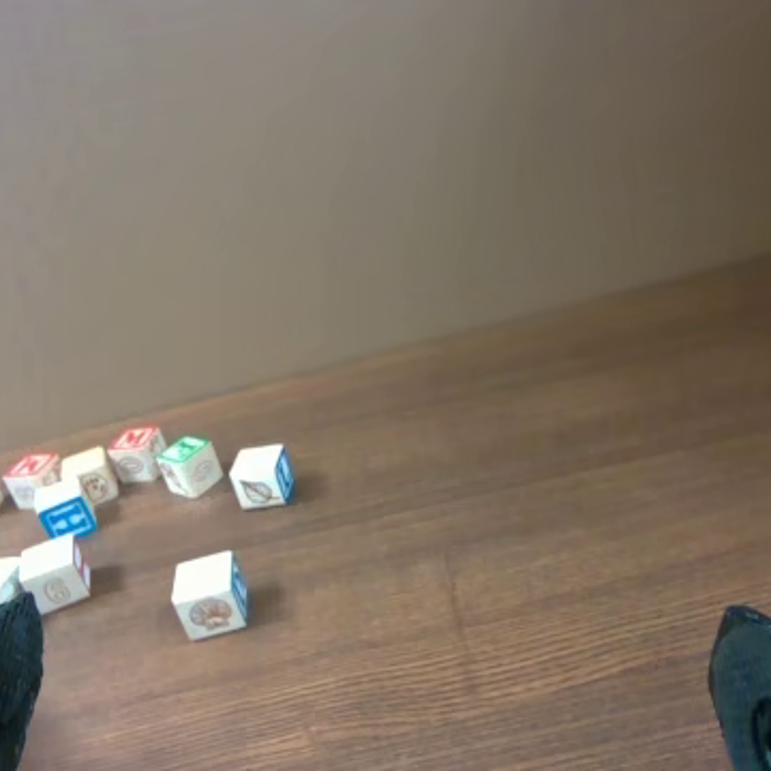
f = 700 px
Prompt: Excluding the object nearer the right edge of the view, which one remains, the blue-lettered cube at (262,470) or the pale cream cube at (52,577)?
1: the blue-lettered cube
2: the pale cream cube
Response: 2

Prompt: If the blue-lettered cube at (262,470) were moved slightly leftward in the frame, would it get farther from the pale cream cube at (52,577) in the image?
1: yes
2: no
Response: 2

